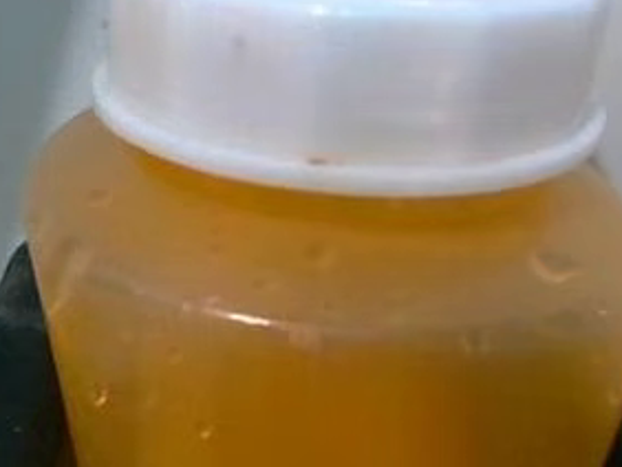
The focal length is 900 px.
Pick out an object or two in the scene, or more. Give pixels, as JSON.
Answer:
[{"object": "orange squeeze bottle", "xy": [340, 459]}]

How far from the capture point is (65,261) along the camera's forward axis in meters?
0.064

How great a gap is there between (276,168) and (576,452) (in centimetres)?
2.9

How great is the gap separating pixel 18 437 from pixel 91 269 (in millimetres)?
13

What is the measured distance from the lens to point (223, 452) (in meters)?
0.058

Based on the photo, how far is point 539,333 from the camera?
0.064 metres

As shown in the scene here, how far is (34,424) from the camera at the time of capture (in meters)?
0.060

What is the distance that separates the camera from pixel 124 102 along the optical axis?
0.064 meters

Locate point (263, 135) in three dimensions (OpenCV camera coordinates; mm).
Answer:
(-3, -7, 60)

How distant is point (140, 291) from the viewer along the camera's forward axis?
60mm

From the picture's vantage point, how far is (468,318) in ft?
0.202

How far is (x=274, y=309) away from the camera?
58mm

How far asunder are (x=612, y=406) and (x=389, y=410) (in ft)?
0.062

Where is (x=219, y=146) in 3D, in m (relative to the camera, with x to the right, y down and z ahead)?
(-0.006, -0.006, 0.060)
